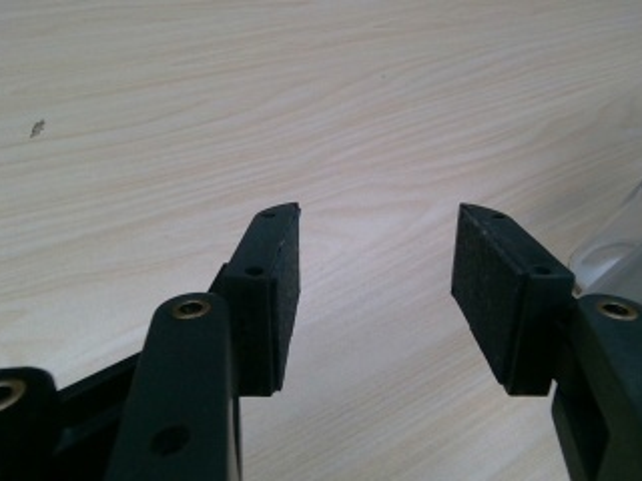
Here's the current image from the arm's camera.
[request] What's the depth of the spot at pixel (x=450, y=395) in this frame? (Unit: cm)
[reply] The camera is 18.9 cm from the spot at pixel (x=450, y=395).
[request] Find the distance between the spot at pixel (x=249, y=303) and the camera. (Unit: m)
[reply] It's about 0.080 m away.
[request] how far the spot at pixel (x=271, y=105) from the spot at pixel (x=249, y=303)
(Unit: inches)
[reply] Roughly 9.6 in.
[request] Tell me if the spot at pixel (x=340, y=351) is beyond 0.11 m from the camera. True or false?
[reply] True
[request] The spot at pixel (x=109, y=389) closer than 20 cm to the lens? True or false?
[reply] True
